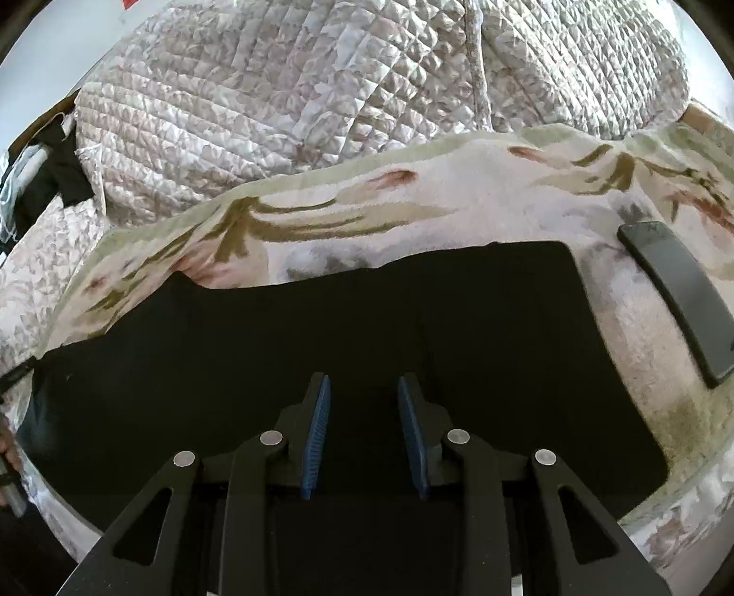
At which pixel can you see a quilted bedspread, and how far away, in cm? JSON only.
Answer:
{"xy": [317, 108], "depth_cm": 37.8}

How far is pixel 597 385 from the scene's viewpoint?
106 mm

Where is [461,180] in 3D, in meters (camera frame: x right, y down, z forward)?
(0.101, -0.127, 0.286)

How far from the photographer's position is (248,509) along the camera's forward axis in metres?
0.05

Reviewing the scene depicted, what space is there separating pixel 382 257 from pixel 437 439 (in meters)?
0.17

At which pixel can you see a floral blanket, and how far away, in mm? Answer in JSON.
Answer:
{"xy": [459, 180], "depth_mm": 287}

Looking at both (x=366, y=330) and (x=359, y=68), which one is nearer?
(x=366, y=330)

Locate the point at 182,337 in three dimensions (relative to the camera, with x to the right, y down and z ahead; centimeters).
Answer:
(-13.7, 2.9, 18.5)

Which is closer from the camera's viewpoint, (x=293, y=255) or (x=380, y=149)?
(x=293, y=255)

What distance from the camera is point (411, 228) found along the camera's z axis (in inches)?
9.81

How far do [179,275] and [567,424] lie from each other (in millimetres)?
312

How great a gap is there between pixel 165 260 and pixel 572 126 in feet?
2.30

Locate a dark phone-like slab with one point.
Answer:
(682, 303)

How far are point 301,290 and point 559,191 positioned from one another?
0.26 metres

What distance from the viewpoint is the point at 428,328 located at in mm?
148

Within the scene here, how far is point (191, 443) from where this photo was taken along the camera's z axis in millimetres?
134

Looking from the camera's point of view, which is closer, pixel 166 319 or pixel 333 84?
pixel 166 319

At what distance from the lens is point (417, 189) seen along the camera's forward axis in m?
0.29

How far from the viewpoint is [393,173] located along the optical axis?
333 mm

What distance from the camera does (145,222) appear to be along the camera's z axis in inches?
18.66
